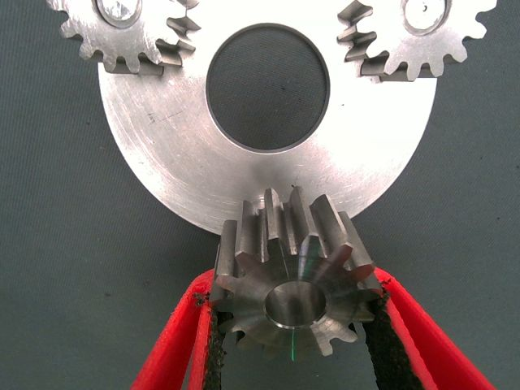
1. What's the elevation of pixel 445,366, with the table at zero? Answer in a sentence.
Its height is 10.2 cm.
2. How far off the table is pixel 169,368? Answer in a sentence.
Its height is 10.0 cm.
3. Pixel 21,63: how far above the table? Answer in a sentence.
It's 0.0 cm up.
